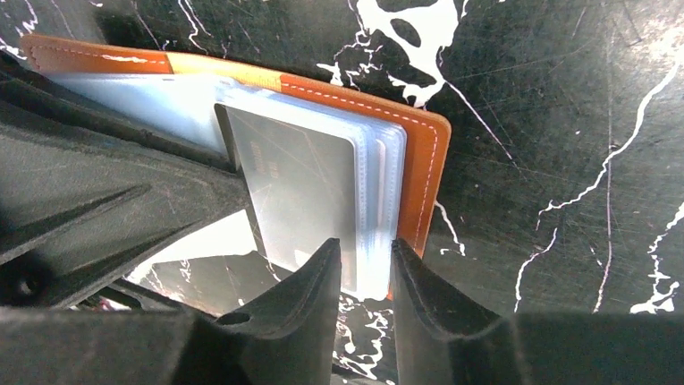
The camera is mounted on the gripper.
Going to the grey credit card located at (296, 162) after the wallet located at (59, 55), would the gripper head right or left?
right

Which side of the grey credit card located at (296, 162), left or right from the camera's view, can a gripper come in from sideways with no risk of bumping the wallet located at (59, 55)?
right

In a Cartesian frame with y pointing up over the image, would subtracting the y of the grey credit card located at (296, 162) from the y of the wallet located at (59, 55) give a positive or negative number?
positive

